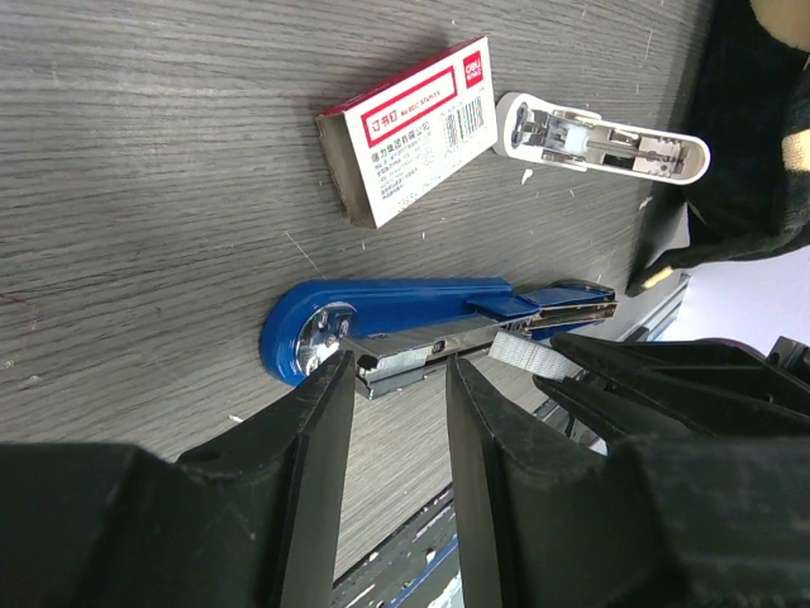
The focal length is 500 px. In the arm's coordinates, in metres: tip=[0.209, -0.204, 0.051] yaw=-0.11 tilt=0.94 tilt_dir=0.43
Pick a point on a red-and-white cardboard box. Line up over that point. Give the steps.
Red-and-white cardboard box: pixel (406, 133)
Where the gripper would land: (377, 352)
Gap right in the image ≈ 0.027 m
Gap up in the image ≈ 0.061 m
Image right, in the arm's axes = (cos(yaw), sin(yaw)) = (cos(-0.11), sin(-0.11)) = (0.994, -0.110)
Image up, in the arm's axes = (-sin(yaw), cos(yaw)) = (0.110, 0.994)
Move = gap right × image right + gap up × image up = 0.027 × (0.994, -0.110) + 0.061 × (0.110, 0.994) = (0.034, 0.058) m
Goal = tip + move = (0.209, -0.204) + (0.034, 0.058) = (0.243, -0.146) m
Length of the move = √(0.034² + 0.058²) = 0.067 m
Lined up before moving (within 0.02 m)? 0.067 ≥ 0.02, so no
